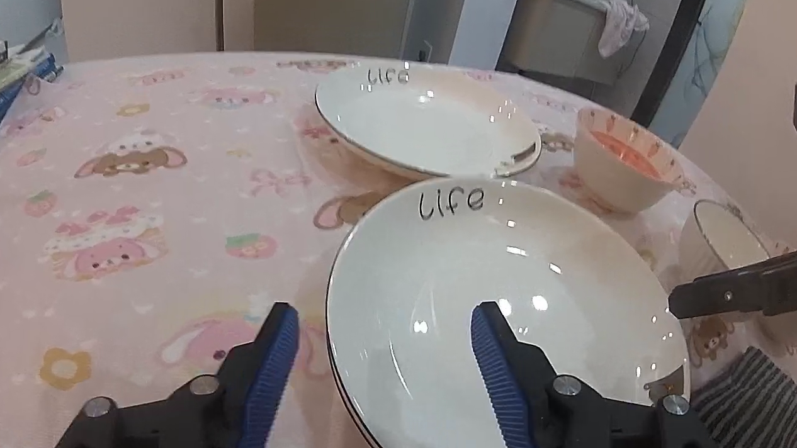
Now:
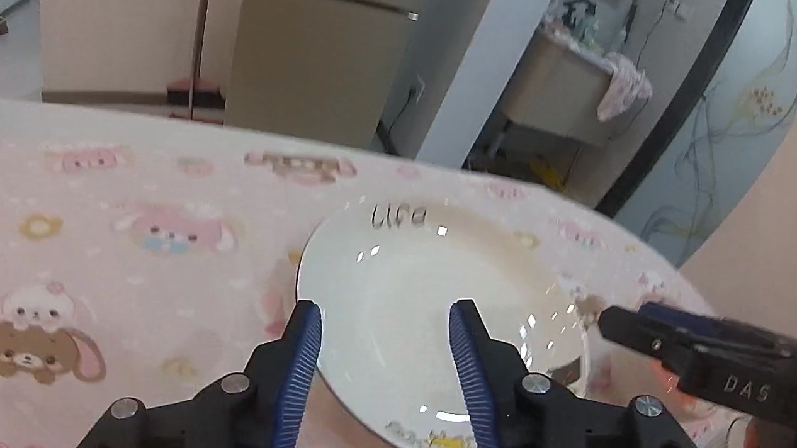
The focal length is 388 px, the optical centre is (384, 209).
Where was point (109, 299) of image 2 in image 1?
[190, 130]
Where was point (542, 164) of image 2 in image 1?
hidden
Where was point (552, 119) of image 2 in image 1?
[557, 61]
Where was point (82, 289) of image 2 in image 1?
[169, 129]
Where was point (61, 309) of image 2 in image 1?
[154, 139]
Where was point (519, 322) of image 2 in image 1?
[489, 136]
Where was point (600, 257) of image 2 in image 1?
[572, 116]
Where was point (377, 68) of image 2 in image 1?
[383, 33]
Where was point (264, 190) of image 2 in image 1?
[292, 77]
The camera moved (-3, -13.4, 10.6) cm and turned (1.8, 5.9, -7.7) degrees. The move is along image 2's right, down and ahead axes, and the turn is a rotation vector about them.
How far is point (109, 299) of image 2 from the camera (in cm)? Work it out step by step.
In image 1: (190, 130)
Lens distortion: too large to triangulate
Estimated depth ~ 17.7 cm
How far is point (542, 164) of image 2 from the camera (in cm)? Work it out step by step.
In image 1: hidden, so can't triangulate
Estimated depth ~ 236.6 cm
